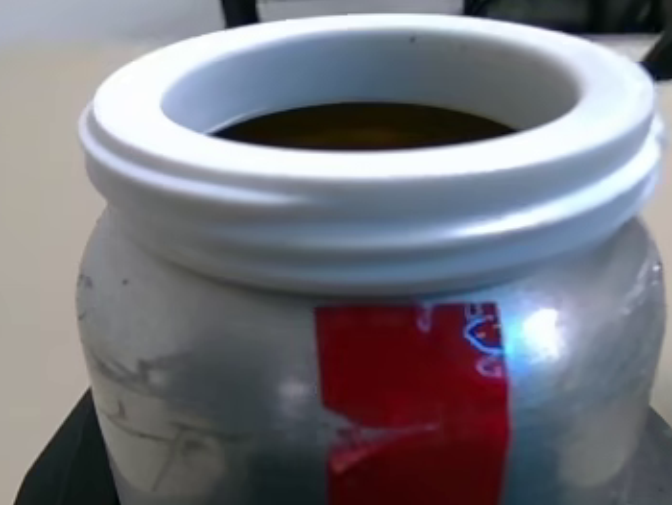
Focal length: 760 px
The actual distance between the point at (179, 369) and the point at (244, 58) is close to 1.6in.
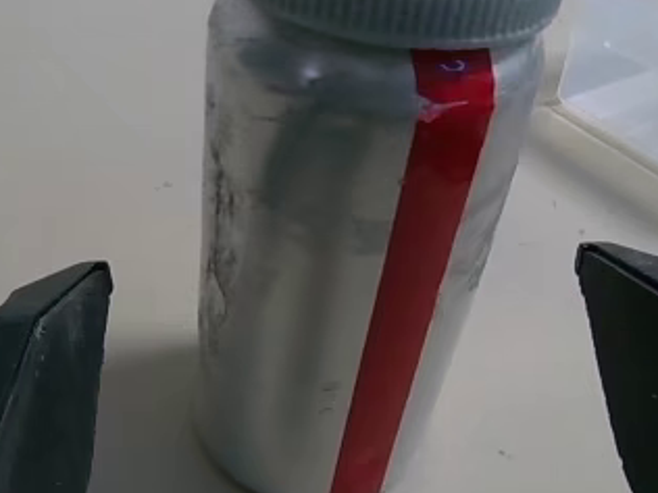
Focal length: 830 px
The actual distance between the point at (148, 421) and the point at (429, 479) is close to 2.5in.
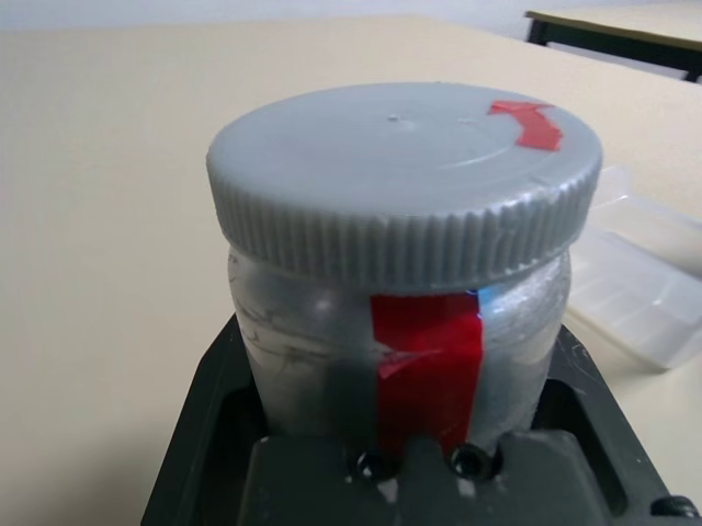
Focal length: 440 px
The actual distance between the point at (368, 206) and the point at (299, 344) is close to 1.0in.
